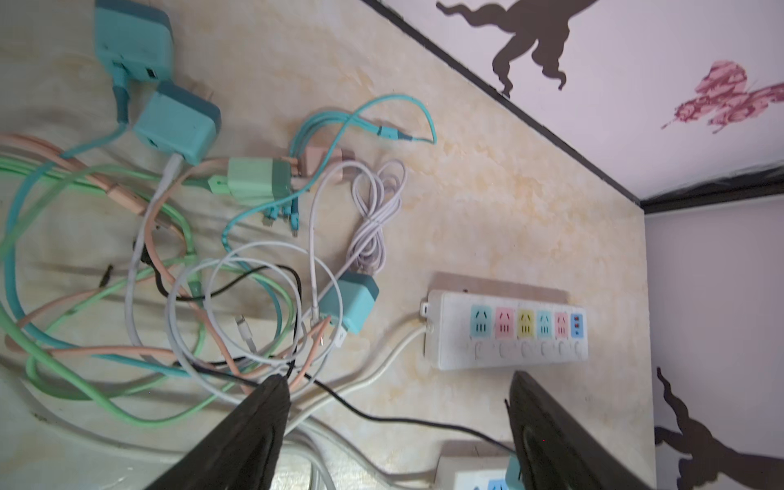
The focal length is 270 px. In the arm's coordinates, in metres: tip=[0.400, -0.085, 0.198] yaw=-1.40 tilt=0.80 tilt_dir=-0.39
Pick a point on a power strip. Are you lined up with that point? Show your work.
Power strip: at (483, 330)
Going straight down, the gripper lands at: (299, 331)
Offset right in the image ≈ 0.213 m
Offset up in the image ≈ -0.013 m
Image right, in the arm's axes = (cos(yaw), sin(yaw)) = (cos(-1.40), sin(-1.40)) = (0.170, -0.985)
Image up, in the arm's axes = (-sin(yaw), cos(yaw)) = (0.985, 0.170)
Move = offset right × image right + offset up × image up = 0.213 × (0.170, -0.985) + (-0.013) × (0.985, 0.170) = (0.023, -0.212) m
New position = tip + move = (0.400, -0.085) + (0.023, -0.212) = (0.423, -0.297) m
Length of the move = √(0.023² + (-0.212)²) = 0.213 m
Lined up (within 0.02 m)? 0.213 ≥ 0.02, so no
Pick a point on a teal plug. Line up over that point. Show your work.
Teal plug: at (178, 126)
Going straight down, the gripper lands at: (299, 331)
Offset right in the image ≈ -0.099 m
Offset up in the image ≈ 0.146 m
Image right, in the arm's axes = (cos(yaw), sin(yaw)) = (cos(-1.40), sin(-1.40)) = (0.170, -0.985)
Image up, in the arm's axes = (-sin(yaw), cos(yaw)) = (0.985, 0.170)
Move = offset right × image right + offset up × image up = -0.099 × (0.170, -0.985) + 0.146 × (0.985, 0.170) = (0.127, 0.122) m
New position = tip + move = (0.400, -0.085) + (0.127, 0.122) = (0.527, 0.037) m
Length of the move = √(0.127² + 0.122²) = 0.176 m
Lined up before moving (within 0.02 m)? 0.176 ≥ 0.02, so no
